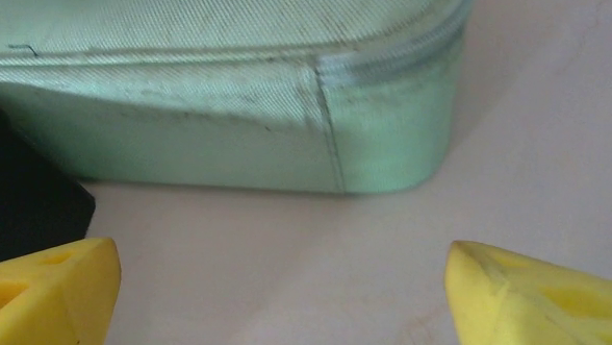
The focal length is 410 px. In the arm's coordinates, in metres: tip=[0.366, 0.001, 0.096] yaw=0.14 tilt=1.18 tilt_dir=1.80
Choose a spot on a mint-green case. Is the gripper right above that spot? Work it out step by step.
Mint-green case: pixel (237, 20)
Spot straight below the gripper: (327, 339)
Error right in the picture ≈ -0.015 m
Error up in the picture ≈ 0.085 m
Picture right, in the arm's axes = (cos(yaw), sin(yaw)) = (cos(0.14), sin(0.14)) = (0.990, 0.140)
Picture up, in the arm's axes = (-sin(yaw), cos(yaw)) = (-0.140, 0.990)
Move = error right * picture right + error up * picture up = -0.015 * (0.990, 0.140) + 0.085 * (-0.140, 0.990) = (-0.027, 0.082) m
Target = tip + move = (0.366, 0.001) + (-0.027, 0.082) = (0.339, 0.083) m
Length of the move = sqrt((-0.027)^2 + 0.082^2) = 0.086 m
Lined up (within 0.02 m)? 0.086 >= 0.02, so no
